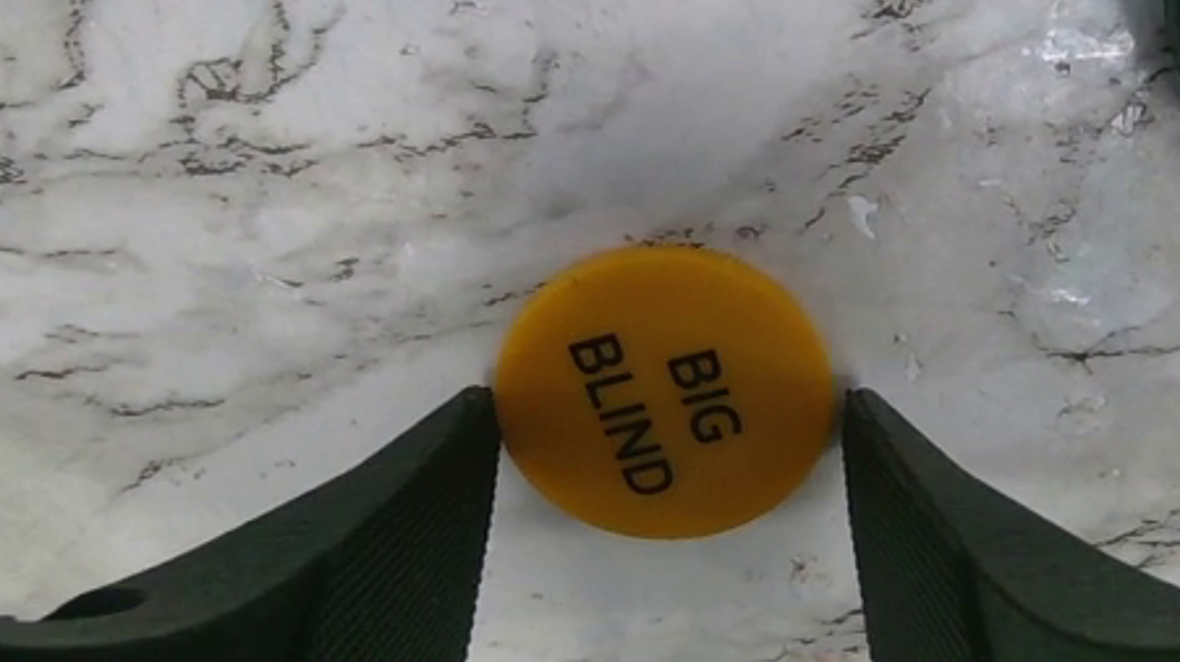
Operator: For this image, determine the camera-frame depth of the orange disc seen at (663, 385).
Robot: 14.3 centimetres
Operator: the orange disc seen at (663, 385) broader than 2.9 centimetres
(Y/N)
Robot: Y
